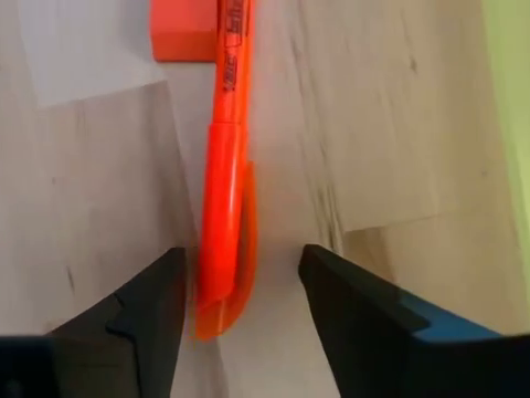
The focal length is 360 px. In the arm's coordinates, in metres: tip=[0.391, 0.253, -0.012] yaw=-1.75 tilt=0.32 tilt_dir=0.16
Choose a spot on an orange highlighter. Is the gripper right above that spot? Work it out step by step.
Orange highlighter: pixel (228, 166)
Where the gripper would land: (252, 260)
Error right in the image ~ -0.005 m
Error up in the image ~ 0.029 m
Image right, in the arm's axes = (cos(yaw), sin(yaw)) = (cos(-1.75), sin(-1.75)) = (-0.178, -0.984)
Image up, in the arm's axes = (-sin(yaw), cos(yaw)) = (0.984, -0.178)
Move = error right * image right + error up * image up = -0.005 * (-0.178, -0.984) + 0.029 * (0.984, -0.178) = (0.029, 0.000) m
Target = tip + move = (0.391, 0.253) + (0.029, 0.000) = (0.420, 0.253) m
Length of the move = sqrt(0.029**2 + 0.000**2) = 0.029 m
Lined up (within 0.02 m)? 0.029 >= 0.02, so no
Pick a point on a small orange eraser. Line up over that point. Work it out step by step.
Small orange eraser: pixel (184, 31)
Where the gripper would land: (252, 260)
Error right in the image ~ -0.016 m
Error up in the image ~ 0.062 m
Image right, in the arm's axes = (cos(yaw), sin(yaw)) = (cos(-1.75), sin(-1.75)) = (-0.178, -0.984)
Image up, in the arm's axes = (-sin(yaw), cos(yaw)) = (0.984, -0.178)
Move = error right * image right + error up * image up = -0.016 * (-0.178, -0.984) + 0.062 * (0.984, -0.178) = (0.064, 0.005) m
Target = tip + move = (0.391, 0.253) + (0.064, 0.005) = (0.455, 0.258) m
Length of the move = sqrt(0.064**2 + 0.005**2) = 0.064 m
Lined up already (within 0.02 m)? 0.064 >= 0.02, so no
